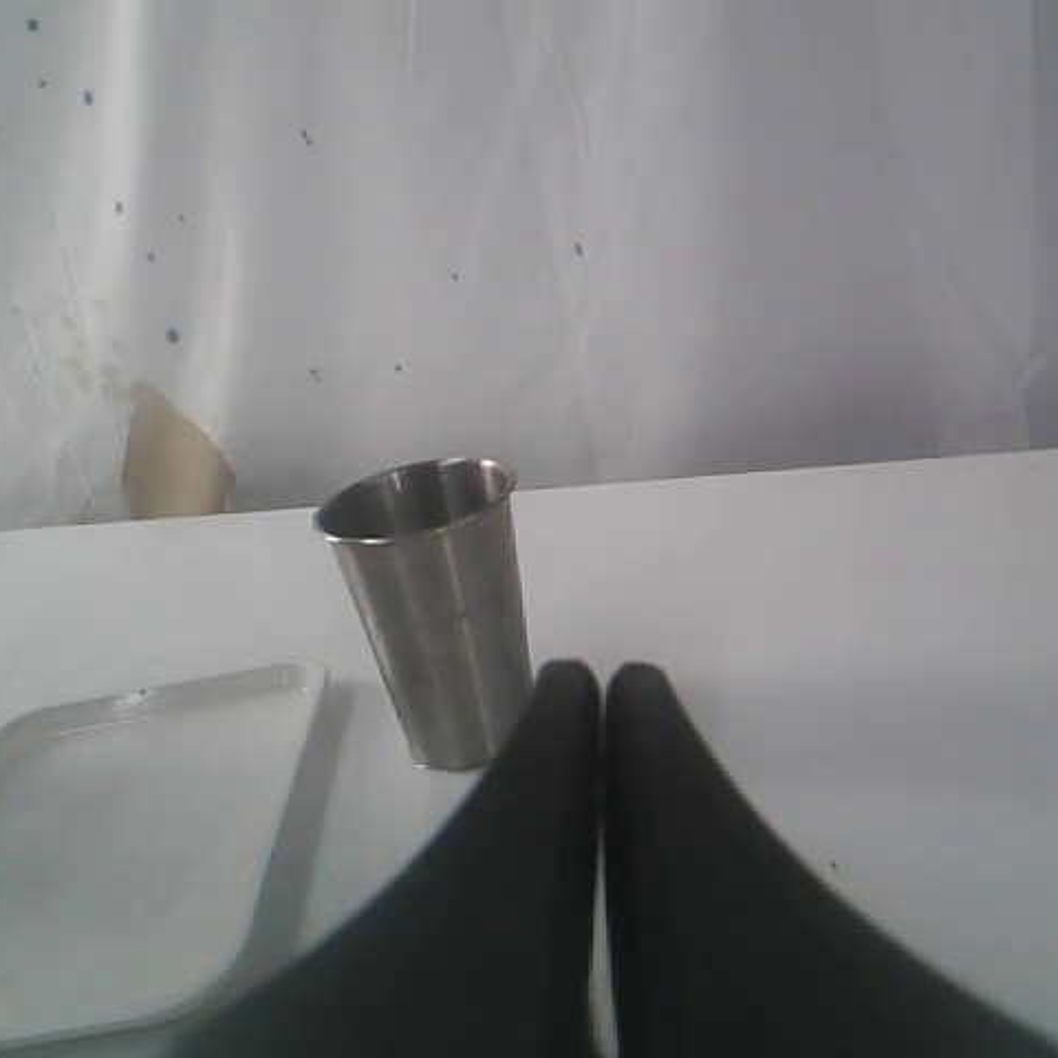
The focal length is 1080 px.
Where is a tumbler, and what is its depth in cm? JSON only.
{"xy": [435, 607], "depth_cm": 40.0}
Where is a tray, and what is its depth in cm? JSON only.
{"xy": [102, 860], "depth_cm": 41.4}
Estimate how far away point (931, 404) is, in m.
0.67
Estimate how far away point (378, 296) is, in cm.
75.0
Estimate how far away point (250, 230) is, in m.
0.76
